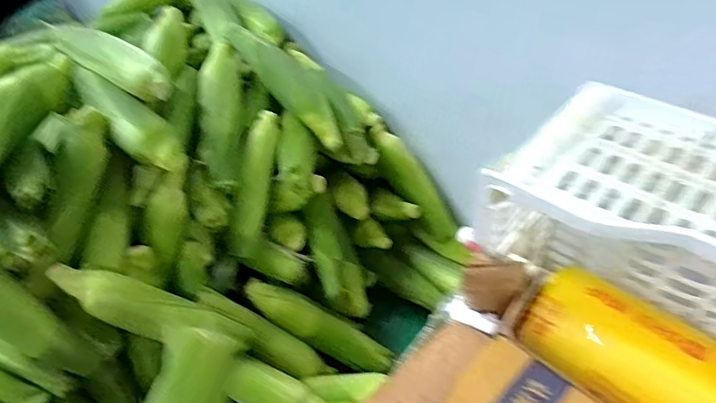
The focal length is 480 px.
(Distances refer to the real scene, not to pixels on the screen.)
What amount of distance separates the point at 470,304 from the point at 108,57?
0.525m

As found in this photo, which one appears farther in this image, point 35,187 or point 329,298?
point 329,298

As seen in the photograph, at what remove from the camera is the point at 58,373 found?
1.801 ft

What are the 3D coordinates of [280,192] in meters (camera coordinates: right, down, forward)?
(-0.112, -0.013, 0.694)

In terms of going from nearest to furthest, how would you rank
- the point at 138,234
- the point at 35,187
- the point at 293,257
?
the point at 35,187 < the point at 138,234 < the point at 293,257

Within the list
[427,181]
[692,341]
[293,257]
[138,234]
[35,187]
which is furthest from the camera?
[427,181]

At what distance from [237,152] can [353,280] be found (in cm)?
25.3

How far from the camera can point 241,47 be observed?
747mm

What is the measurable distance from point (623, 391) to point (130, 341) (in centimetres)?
51.6

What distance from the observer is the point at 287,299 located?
666 mm

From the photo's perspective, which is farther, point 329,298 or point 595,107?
point 329,298

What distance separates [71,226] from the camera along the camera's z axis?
0.568 meters

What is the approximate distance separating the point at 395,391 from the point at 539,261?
0.248 m

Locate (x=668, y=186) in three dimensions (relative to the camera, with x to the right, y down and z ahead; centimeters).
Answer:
(22.0, -1.0, 34.1)

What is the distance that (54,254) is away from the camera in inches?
21.45

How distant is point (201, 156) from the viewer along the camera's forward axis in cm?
63.8

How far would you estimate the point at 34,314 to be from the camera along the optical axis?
0.557 meters

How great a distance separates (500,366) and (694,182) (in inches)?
7.90

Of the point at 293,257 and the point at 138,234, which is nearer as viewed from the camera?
the point at 138,234

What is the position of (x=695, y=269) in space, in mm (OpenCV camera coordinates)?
(295, 60, 421)

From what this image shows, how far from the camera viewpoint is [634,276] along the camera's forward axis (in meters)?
0.476

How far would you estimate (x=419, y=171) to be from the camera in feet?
2.490

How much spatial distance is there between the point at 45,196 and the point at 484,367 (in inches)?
19.42
